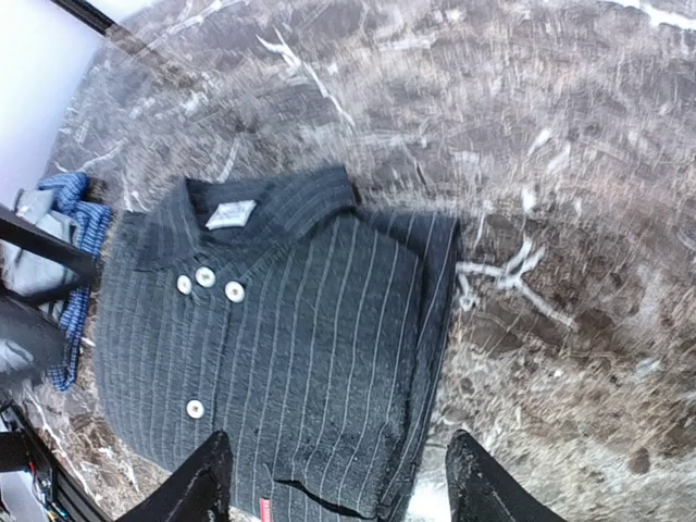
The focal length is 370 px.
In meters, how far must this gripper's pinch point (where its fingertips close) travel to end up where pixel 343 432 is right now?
0.104

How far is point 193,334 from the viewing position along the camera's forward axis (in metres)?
0.221

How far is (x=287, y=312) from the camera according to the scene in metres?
0.205

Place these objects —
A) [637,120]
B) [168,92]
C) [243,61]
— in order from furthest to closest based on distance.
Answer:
[168,92], [243,61], [637,120]

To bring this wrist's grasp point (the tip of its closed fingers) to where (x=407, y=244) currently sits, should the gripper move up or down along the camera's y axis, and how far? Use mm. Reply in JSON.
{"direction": "up", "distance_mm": 62}

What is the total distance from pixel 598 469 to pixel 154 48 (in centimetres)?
63.1

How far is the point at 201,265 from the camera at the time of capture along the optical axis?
0.741ft

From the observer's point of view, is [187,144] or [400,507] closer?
[400,507]

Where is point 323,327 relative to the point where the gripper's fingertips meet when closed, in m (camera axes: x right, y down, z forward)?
(-0.008, -0.017, 0.104)

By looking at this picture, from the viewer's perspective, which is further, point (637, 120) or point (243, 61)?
point (243, 61)

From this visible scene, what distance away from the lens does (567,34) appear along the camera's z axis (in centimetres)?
20.1

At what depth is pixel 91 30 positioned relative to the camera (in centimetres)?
54.2

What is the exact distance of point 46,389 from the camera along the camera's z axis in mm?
377

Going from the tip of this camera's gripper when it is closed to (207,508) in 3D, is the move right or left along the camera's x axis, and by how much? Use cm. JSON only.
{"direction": "left", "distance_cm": 3.3}

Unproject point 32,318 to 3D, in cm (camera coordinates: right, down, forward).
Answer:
(-10.2, 1.9, 9.4)

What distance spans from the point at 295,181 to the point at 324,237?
0.048 metres

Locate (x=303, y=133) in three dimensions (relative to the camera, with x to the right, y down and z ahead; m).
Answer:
(-0.026, -0.098, 0.272)

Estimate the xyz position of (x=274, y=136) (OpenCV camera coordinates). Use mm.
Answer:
(-51, -100, 284)

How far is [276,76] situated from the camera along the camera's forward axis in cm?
29.9

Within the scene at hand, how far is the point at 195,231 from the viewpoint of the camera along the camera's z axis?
24.0 cm

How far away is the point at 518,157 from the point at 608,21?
0.496ft

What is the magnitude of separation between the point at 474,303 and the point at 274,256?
0.118m

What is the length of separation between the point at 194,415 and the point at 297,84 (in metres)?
0.264

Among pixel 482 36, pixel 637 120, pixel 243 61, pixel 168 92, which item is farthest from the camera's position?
pixel 168 92

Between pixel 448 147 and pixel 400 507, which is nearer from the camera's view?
pixel 400 507

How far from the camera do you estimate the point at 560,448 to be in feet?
0.535

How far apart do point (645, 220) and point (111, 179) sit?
0.502m
